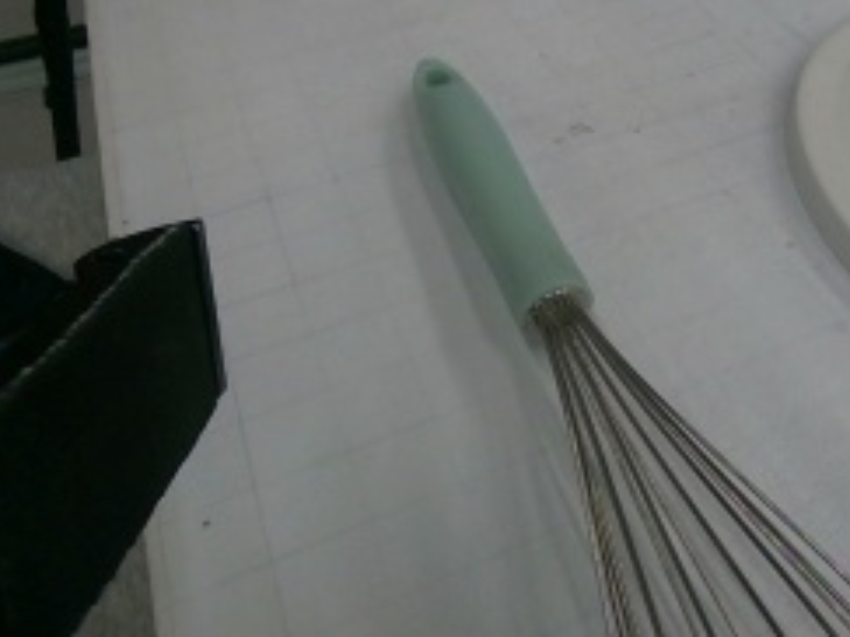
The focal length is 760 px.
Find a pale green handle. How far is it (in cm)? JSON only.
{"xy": [529, 260], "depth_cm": 20.2}
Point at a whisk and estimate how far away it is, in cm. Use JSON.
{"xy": [711, 568], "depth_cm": 17.4}
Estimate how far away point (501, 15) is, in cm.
32.8
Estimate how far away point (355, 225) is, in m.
0.247
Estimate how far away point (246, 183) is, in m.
0.261
